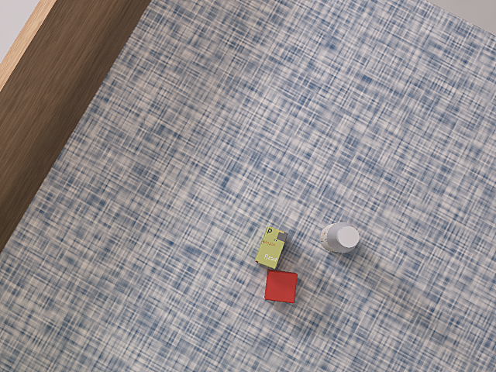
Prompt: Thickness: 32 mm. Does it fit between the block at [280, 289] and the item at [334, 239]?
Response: Yep

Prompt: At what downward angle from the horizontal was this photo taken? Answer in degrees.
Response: ~84°

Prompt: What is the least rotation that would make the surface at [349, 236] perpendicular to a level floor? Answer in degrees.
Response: ~90°

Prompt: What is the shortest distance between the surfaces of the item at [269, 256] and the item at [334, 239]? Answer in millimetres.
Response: ~58 mm

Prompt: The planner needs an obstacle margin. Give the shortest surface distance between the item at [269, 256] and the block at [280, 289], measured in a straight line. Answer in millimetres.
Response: ~4 mm

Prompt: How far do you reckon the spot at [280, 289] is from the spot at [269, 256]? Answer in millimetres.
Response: ~62 mm

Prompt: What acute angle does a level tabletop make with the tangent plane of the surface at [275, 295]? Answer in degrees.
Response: ~1°

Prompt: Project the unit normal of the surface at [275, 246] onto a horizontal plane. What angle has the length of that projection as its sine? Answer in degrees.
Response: ~0°

